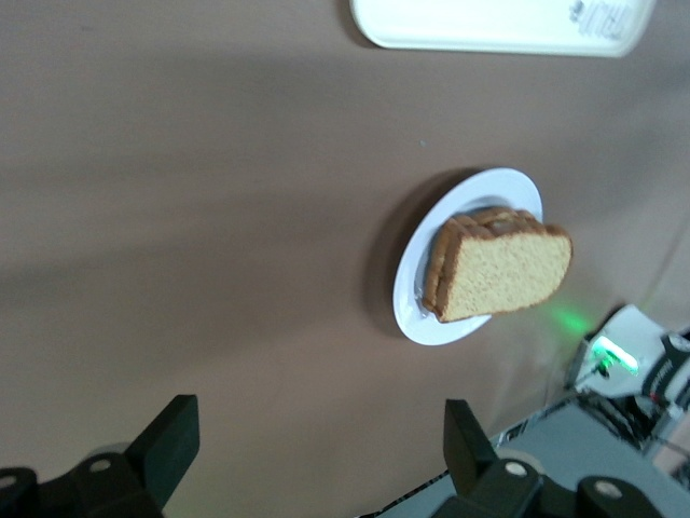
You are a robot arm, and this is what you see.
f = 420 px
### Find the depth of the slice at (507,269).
~0.433 metres

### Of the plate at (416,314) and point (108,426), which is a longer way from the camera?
the plate at (416,314)

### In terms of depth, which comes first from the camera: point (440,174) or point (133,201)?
point (133,201)

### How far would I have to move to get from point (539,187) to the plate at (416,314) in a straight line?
~0.232 metres

